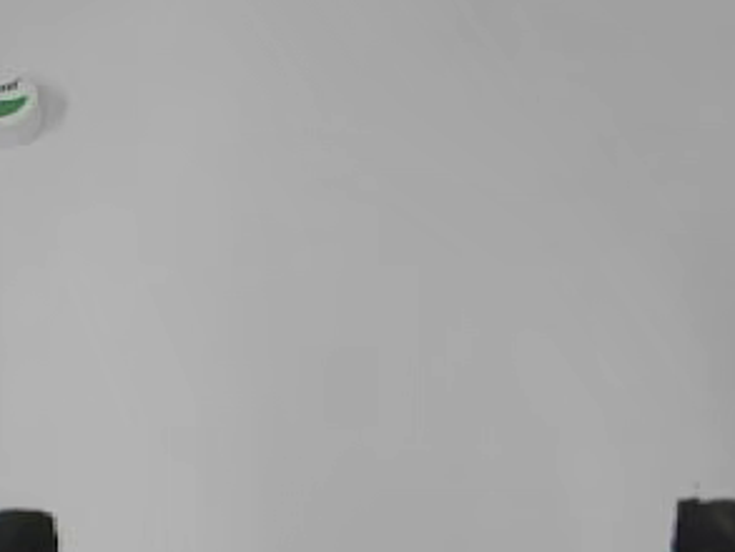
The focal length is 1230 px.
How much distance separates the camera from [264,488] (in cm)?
38.3

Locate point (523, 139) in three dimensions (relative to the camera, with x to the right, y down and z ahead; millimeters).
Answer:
(61, -54, 487)

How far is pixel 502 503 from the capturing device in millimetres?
383

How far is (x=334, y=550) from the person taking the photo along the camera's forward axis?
370 mm

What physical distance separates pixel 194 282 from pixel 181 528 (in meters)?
0.10

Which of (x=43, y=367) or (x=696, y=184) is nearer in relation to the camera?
(x=43, y=367)

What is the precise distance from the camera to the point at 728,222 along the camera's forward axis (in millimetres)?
464

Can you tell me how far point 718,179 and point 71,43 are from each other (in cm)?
26.2

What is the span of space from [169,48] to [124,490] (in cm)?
20.2

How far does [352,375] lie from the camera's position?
41.1 centimetres

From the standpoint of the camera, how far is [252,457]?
1.276 feet

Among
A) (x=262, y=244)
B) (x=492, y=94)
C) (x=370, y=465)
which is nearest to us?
(x=370, y=465)

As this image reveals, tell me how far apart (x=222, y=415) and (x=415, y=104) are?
0.537ft

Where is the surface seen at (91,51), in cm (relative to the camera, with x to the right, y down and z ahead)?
(-11.0, -8.9, 50.0)

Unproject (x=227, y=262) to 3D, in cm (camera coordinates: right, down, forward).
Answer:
(-5.0, -0.5, 43.8)

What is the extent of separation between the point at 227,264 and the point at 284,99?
0.287 ft

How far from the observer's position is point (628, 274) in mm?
445

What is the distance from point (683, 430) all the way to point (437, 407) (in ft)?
0.27

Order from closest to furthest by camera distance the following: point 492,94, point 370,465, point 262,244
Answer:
point 370,465, point 262,244, point 492,94

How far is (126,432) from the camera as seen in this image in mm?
391

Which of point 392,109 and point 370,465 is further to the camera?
point 392,109

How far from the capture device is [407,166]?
1.552 ft
